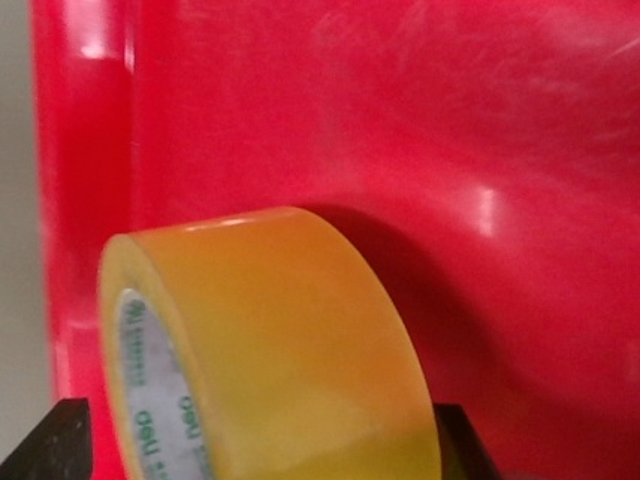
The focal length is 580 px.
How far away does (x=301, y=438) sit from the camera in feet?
0.382

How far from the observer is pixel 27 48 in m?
0.267

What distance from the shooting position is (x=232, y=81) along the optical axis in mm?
190

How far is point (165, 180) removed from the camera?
22.7 centimetres

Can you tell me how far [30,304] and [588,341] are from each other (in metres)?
0.310

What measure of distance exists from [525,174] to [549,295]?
3.1 centimetres

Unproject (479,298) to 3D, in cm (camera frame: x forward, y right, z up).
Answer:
(15.7, 4.3, -1.5)

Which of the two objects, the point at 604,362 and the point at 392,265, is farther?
the point at 392,265

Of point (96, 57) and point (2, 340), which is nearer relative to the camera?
point (96, 57)

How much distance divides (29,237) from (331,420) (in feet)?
0.861

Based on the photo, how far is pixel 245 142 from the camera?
194 mm

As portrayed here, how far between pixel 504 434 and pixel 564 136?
3.31 inches

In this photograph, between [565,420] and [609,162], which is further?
[565,420]

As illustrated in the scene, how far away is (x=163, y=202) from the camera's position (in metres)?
0.231

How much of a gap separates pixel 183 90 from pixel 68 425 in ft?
0.393

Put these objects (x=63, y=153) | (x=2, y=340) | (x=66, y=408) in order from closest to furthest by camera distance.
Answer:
(x=66, y=408), (x=63, y=153), (x=2, y=340)

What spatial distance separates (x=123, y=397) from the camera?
183mm

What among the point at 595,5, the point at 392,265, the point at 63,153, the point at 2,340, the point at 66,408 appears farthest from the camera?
the point at 2,340

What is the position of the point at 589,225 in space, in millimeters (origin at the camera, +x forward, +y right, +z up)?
(134, 62, 4)

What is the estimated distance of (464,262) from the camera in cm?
15.7

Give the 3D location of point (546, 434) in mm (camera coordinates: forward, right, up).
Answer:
(156, 60, -51)

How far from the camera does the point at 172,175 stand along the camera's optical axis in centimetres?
22.2

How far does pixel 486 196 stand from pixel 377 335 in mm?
47
